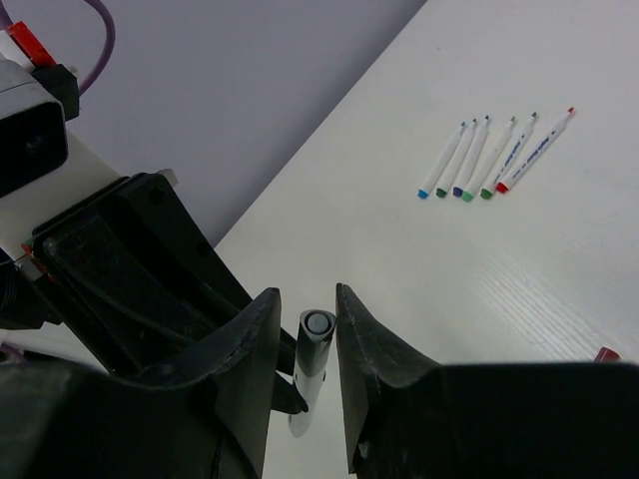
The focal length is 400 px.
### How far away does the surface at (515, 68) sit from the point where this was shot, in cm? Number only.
48.5

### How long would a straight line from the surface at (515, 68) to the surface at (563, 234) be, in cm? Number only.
24.5

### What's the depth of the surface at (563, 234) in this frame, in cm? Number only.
35.8

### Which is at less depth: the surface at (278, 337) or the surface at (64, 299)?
surface at (278, 337)

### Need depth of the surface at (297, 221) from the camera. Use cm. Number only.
65.2

